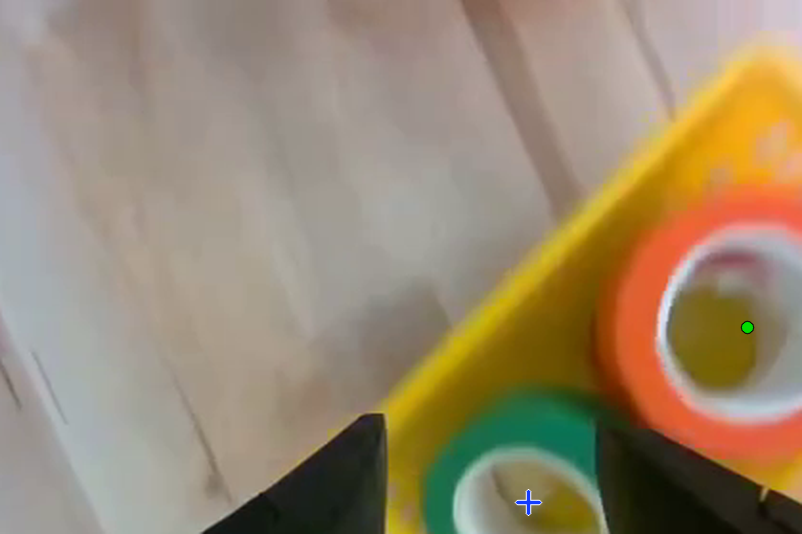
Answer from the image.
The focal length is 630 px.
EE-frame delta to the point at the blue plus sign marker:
right by 1 cm / down by 5 cm / forward by 6 cm
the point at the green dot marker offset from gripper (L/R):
right by 8 cm
